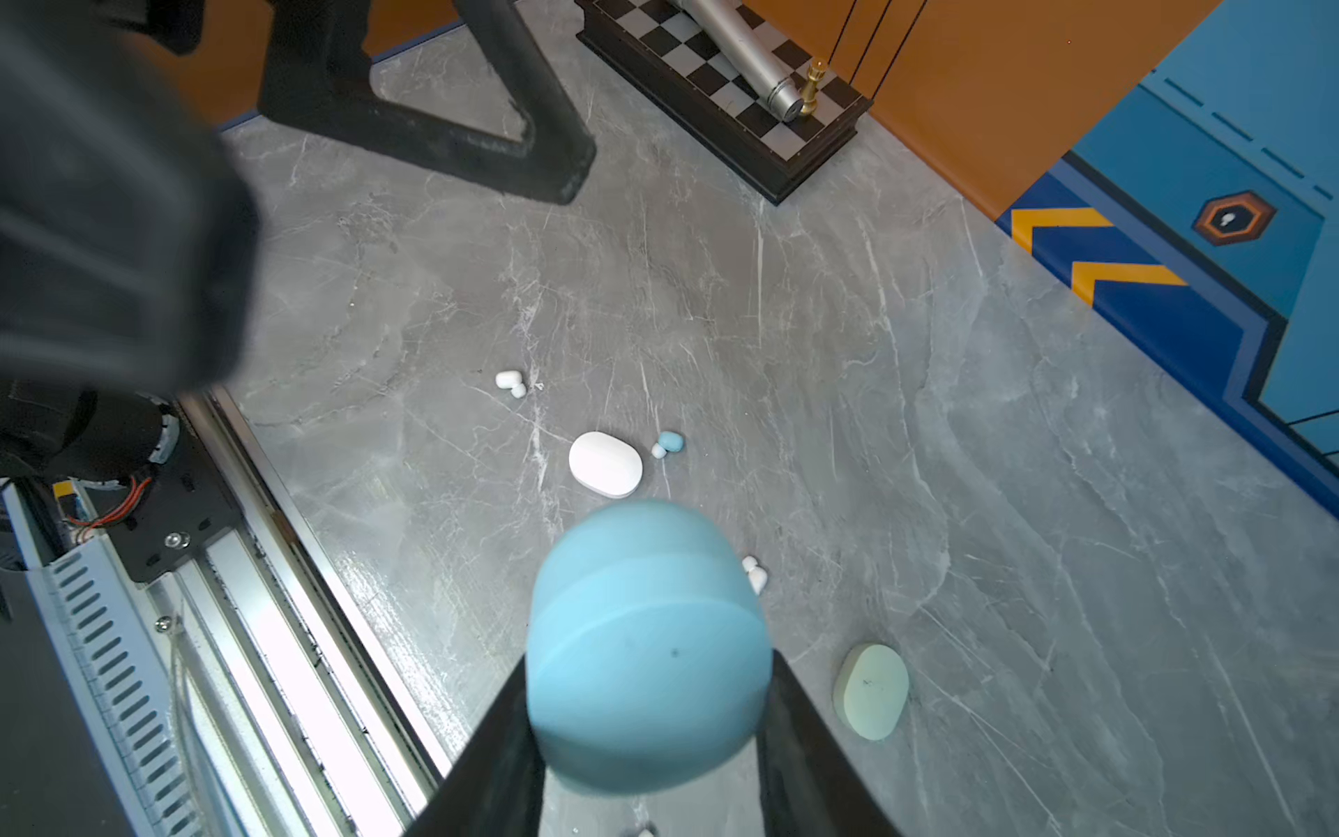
Query: how wide would u say the pale blue oval charging case at <645, 645> is
[A] 38 mm
[B] 25 mm
[C] 58 mm
[D] 16 mm
Result: [A]
Query: Tell me how far into the scene the mint green case at <872, 691> sits, measured from the camera.
[A] 331 mm
[B] 691 mm
Result: [A]
Query: Depth estimate for the pale blue oval charging case at <645, 645>, please.
[A] 67 mm
[B] 134 mm
[C] 17 mm
[D] 34 mm
Result: [A]
